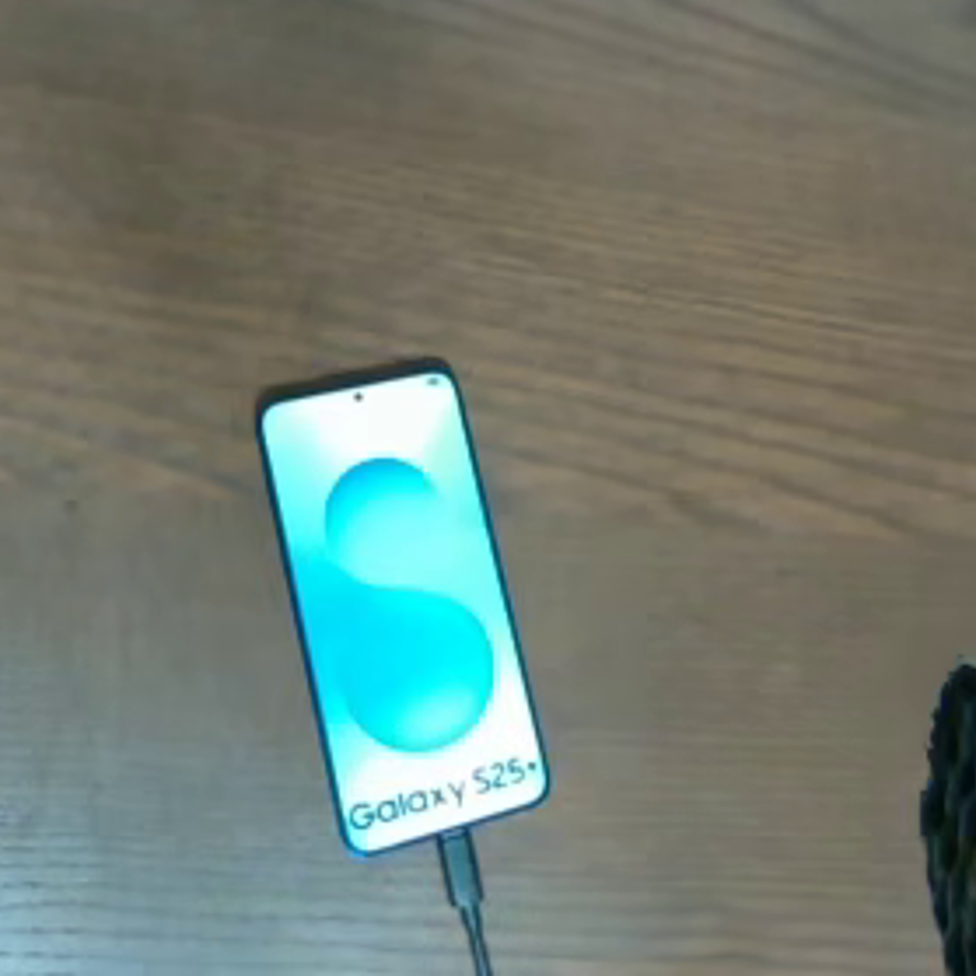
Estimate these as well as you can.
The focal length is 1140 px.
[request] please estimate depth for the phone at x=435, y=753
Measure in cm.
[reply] Roughly 39 centimeters.
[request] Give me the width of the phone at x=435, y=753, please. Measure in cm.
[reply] Roughly 7 centimeters.
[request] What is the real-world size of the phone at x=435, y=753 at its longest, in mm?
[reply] Roughly 159 millimeters.
